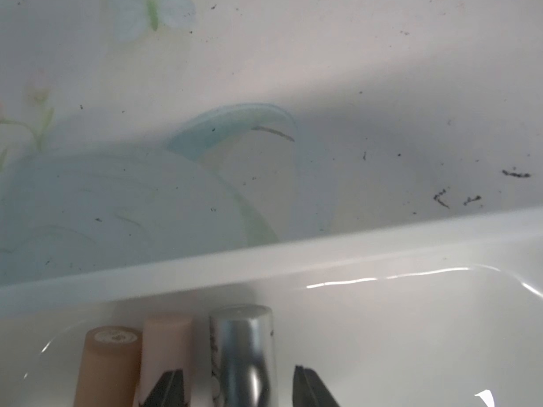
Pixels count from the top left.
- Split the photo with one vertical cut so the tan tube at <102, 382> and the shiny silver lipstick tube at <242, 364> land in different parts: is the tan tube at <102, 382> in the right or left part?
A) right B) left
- B
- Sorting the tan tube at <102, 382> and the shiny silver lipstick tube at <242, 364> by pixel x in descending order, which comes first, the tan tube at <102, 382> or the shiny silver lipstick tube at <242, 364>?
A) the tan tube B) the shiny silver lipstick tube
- B
